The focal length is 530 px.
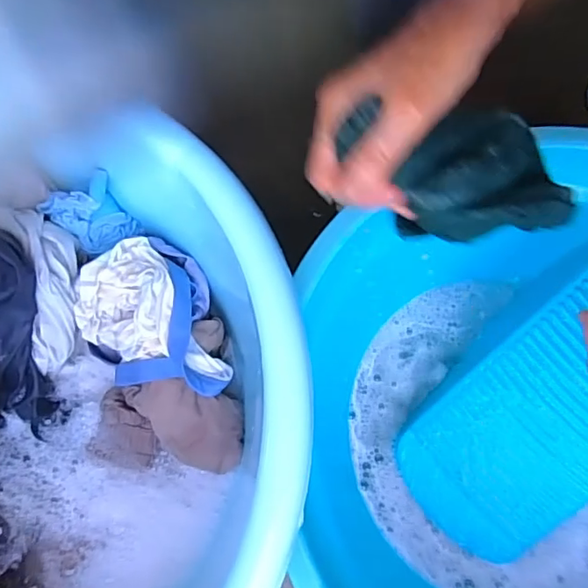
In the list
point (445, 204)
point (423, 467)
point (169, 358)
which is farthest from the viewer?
point (423, 467)

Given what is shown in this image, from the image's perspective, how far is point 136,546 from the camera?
0.480 meters

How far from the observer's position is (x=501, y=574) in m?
0.500

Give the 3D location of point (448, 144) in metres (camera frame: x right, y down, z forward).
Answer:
(0.089, -0.086, 0.307)

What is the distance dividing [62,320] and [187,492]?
0.648ft

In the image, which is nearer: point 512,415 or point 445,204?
point 445,204

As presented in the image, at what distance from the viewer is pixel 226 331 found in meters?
0.544

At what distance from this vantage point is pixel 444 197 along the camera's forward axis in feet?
1.005

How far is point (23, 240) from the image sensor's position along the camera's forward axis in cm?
45.7

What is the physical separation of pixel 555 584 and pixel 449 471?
13.5cm

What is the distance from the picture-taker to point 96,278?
1.625 ft

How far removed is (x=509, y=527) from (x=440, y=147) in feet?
1.255

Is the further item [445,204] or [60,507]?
[60,507]

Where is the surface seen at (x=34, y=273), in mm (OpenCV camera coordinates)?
(-213, -17, 438)

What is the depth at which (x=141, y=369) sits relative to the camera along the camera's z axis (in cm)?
48.5

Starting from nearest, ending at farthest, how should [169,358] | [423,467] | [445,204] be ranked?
[445,204], [169,358], [423,467]

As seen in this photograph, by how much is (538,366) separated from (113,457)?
410 millimetres

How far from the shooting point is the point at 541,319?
1.615 feet

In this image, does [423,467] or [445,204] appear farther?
[423,467]

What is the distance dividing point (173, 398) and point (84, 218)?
0.646ft

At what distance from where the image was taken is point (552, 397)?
491mm

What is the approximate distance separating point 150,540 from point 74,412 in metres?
0.145

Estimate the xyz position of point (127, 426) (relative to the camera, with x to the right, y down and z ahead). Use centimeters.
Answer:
(-15.9, 12.7, 51.1)
